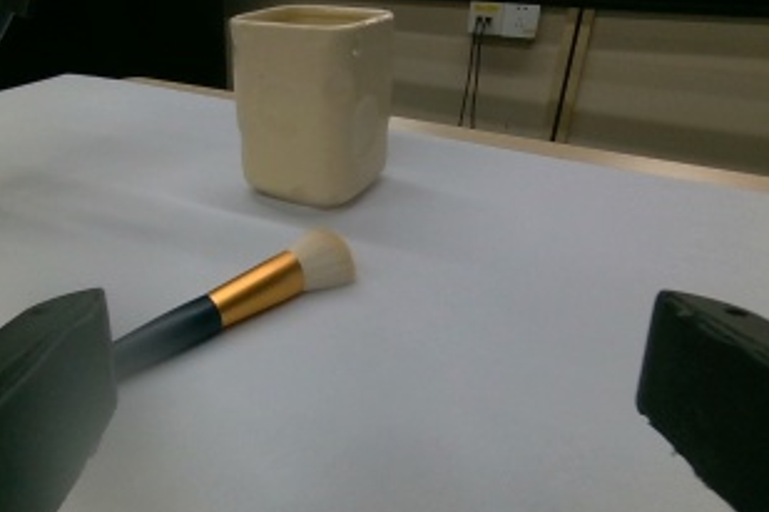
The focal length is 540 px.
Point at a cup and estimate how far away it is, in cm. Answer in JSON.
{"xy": [309, 103], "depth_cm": 30.3}
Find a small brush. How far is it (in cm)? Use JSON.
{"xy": [265, 287], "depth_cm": 24.6}
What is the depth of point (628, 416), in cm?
19.7
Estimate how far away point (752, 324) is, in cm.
7.4
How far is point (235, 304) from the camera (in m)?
0.238
